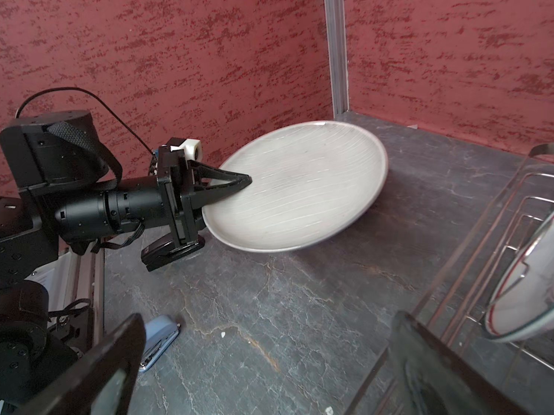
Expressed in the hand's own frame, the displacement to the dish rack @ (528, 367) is 24.4 cm to the right, 15.4 cm down and 7.0 cm forward.
